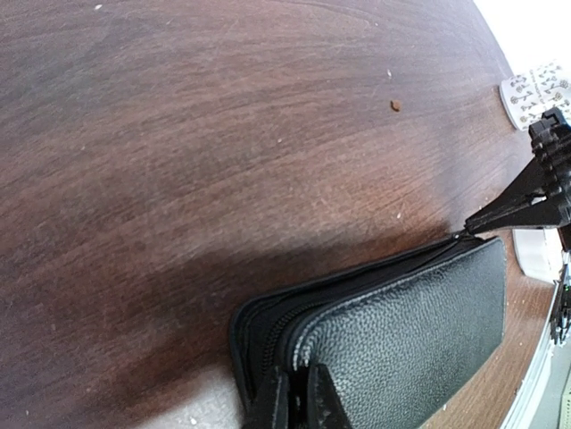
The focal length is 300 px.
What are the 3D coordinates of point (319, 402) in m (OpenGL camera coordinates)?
(0.007, -0.047, -0.070)

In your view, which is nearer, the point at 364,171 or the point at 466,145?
the point at 364,171

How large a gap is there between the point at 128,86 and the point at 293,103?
0.280 ft

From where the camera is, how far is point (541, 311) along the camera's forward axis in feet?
1.13

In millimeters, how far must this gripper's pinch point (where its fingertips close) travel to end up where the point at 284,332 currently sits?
17

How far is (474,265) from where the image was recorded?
169 millimetres

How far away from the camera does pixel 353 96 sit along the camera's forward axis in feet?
0.59

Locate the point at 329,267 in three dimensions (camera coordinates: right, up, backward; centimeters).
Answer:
(1.8, -2.2, -15.0)

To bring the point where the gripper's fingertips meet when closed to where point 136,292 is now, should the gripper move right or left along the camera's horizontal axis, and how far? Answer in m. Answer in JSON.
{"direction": "left", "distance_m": 0.062}

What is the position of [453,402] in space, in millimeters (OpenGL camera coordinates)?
(134, -150, -196)

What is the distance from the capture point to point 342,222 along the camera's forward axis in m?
0.16

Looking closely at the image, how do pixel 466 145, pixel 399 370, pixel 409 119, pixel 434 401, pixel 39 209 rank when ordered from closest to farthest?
pixel 39 209
pixel 399 370
pixel 434 401
pixel 409 119
pixel 466 145

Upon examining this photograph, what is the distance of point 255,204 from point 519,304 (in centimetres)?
35.1

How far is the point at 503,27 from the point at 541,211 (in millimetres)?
604

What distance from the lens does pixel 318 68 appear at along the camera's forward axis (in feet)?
0.55

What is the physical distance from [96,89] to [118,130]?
0.02m

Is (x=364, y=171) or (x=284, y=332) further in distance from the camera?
(x=364, y=171)

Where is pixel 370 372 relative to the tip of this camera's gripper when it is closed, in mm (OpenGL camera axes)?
(31, -9, -19)

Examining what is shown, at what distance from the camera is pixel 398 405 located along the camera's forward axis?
12.4cm

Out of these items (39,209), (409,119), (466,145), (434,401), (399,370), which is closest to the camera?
(39,209)

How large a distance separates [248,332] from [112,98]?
11.5cm

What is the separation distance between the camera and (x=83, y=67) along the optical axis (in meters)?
0.10

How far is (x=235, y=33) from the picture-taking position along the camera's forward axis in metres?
0.14

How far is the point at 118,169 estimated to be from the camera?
0.11 meters

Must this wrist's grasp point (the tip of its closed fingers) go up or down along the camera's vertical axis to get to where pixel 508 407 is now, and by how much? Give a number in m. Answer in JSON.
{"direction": "down", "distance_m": 0.182}

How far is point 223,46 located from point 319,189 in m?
0.09

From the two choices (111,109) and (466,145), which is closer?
(111,109)
